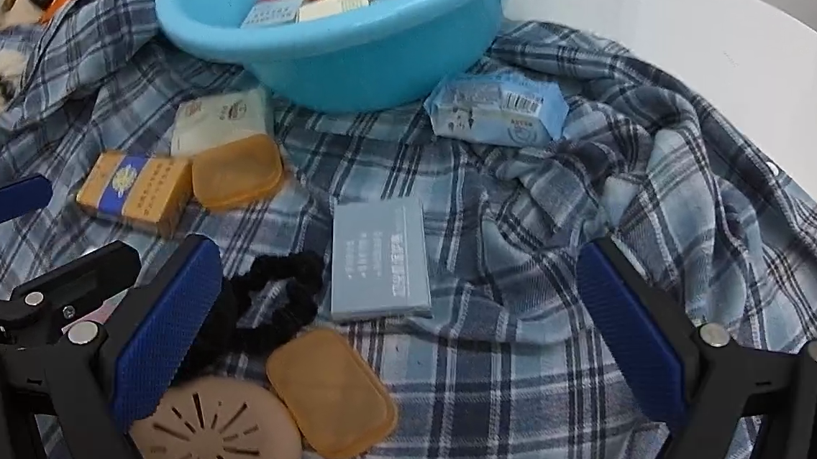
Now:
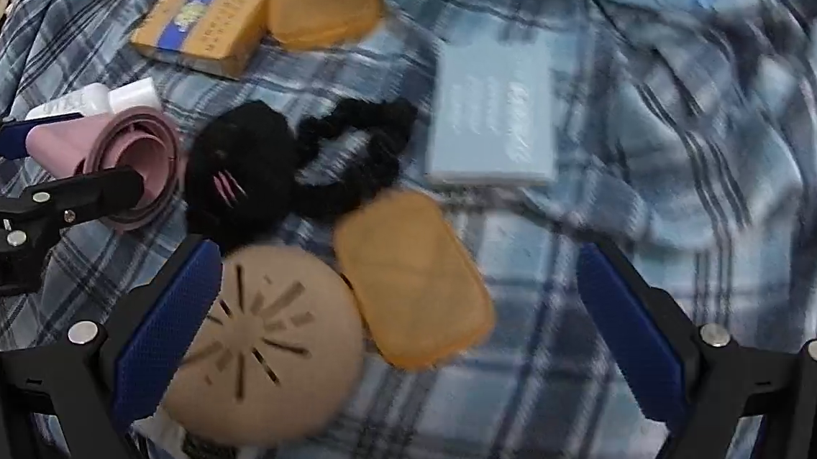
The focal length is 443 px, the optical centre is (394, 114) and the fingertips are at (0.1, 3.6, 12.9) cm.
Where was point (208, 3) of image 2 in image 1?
[140, 171]
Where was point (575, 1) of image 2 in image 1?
[448, 146]
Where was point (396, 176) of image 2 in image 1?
[313, 314]
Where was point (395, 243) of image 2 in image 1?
[314, 367]
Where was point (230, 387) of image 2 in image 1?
out of view
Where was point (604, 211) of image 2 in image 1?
[476, 326]
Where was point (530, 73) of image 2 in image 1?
[405, 224]
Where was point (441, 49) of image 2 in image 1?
[334, 209]
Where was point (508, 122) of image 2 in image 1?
[390, 266]
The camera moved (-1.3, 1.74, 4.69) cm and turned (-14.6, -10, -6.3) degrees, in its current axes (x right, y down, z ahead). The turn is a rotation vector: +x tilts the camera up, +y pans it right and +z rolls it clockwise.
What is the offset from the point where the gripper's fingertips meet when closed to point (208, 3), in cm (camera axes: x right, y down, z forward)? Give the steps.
In image 1: (140, 171)
Lens distortion: too large to triangulate
Depth: about 24.6 cm
Right of the camera: about -11.3 cm
Down from the camera: about -6.7 cm
Offset = (right, down, depth) - fingertips = (-11.3, -6.7, 24.6) - (0.1, 3.6, 12.9) = (-11.4, -10.3, 11.7) cm
Is that point where the fingertips would close? no
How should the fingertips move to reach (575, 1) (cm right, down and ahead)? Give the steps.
In image 1: (448, 146)
Lens distortion: too large to triangulate
Depth: about 20.8 cm
Right of the camera: about 9.3 cm
Down from the camera: about -5.8 cm
Offset = (right, down, depth) - fingertips = (9.3, -5.8, 20.8) - (0.1, 3.6, 12.9) = (9.2, -9.4, 7.9) cm
Is that point where the fingertips would close? no
